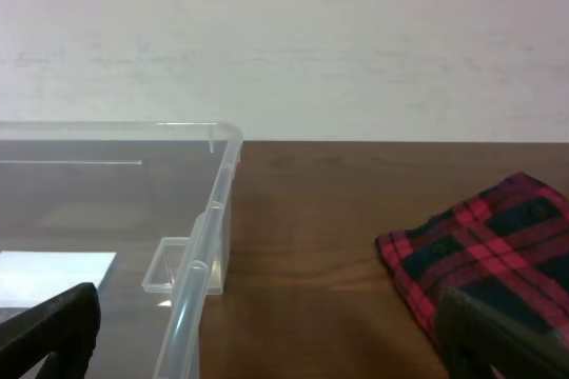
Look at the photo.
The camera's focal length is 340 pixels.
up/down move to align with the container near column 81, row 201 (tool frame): down 84 millimeters
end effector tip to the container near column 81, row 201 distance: 313 millimeters
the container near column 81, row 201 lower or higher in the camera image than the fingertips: higher
